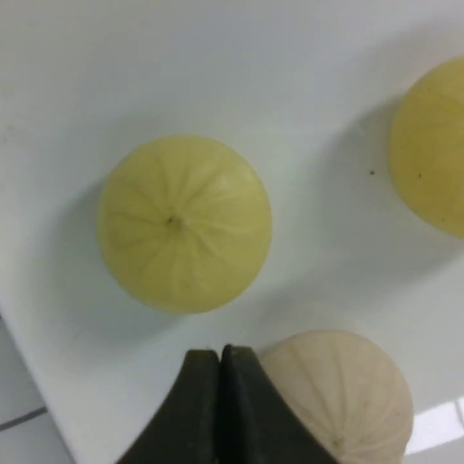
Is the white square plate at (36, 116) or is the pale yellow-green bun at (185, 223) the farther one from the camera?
the white square plate
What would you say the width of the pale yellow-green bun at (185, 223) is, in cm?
5.4 centimetres
